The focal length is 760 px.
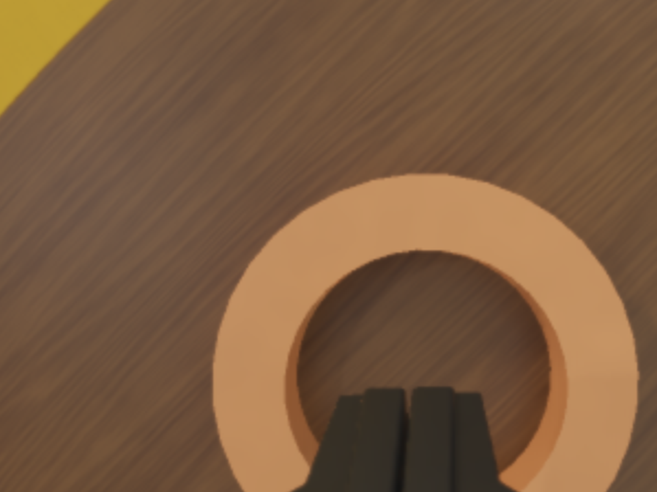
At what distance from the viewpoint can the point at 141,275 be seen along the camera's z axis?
229mm

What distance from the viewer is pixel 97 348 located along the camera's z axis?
0.757 feet

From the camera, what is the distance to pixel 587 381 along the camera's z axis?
0.631ft

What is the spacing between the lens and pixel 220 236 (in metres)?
0.227

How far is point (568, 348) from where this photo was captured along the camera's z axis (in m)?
0.193
